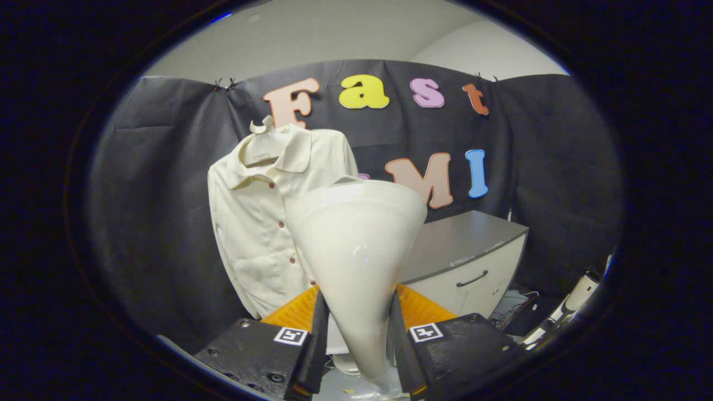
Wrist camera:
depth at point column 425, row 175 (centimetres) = 75.3
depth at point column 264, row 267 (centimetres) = 31.8
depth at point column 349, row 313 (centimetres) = 9.4
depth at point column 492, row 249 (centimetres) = 34.5
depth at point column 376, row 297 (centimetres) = 9.8
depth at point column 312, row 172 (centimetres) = 33.4
